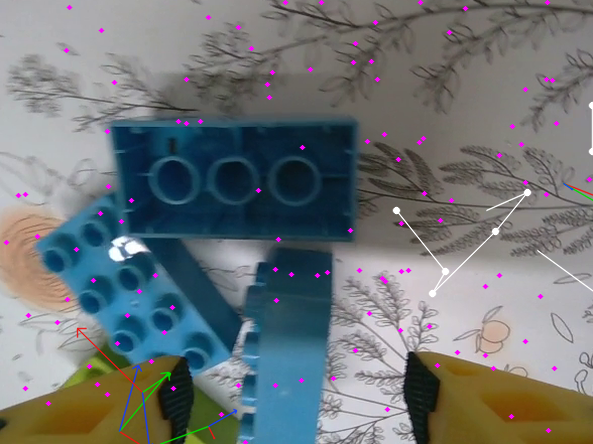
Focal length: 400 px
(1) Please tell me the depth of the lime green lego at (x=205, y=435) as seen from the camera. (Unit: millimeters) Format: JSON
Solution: {"answer_mm": 142}
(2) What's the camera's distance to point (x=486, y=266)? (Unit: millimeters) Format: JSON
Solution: {"answer_mm": 128}
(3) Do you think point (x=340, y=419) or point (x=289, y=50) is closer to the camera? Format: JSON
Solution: {"answer": "point (x=289, y=50)"}
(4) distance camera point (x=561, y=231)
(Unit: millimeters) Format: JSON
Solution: {"answer_mm": 122}
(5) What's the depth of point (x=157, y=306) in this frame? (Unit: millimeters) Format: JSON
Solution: {"answer_mm": 118}
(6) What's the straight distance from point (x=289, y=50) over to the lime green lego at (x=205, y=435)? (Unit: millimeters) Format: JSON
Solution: {"answer_mm": 134}
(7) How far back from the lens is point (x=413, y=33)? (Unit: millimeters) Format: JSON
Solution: {"answer_mm": 108}
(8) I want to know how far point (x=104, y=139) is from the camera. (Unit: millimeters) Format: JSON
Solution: {"answer_mm": 125}
